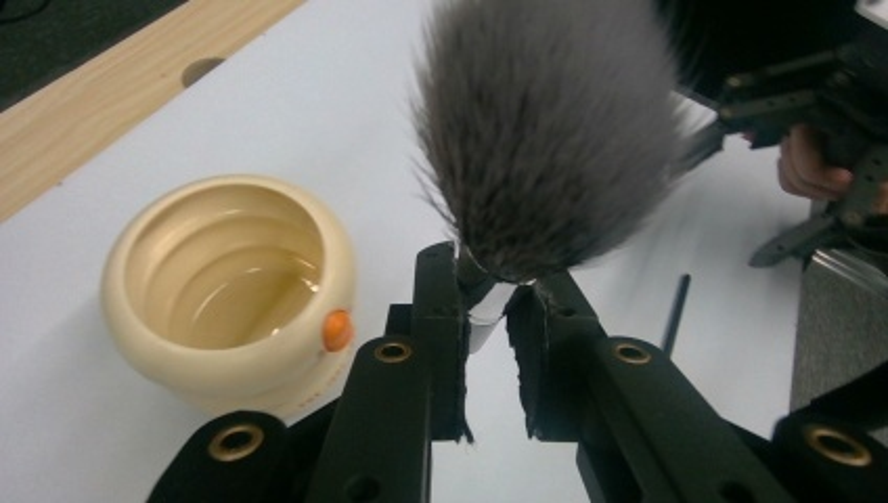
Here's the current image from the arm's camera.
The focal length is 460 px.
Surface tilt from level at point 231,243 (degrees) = 84
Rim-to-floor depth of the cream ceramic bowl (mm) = 93
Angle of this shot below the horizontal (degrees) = 60
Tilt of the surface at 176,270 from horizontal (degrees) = 90
